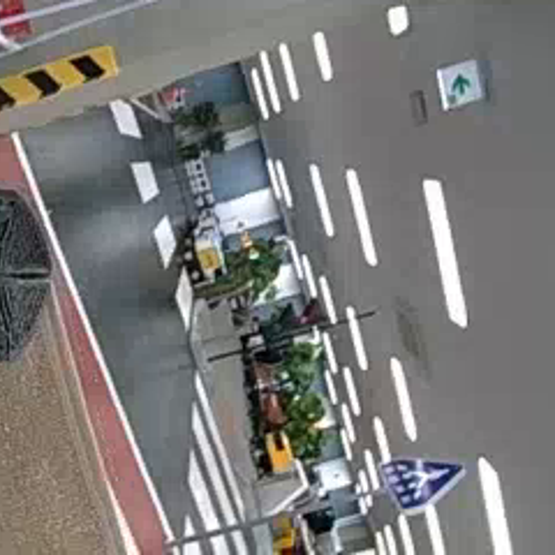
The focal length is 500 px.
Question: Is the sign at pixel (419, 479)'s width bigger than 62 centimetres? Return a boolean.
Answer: false

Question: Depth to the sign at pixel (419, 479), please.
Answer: Close to 319.4 centimetres.

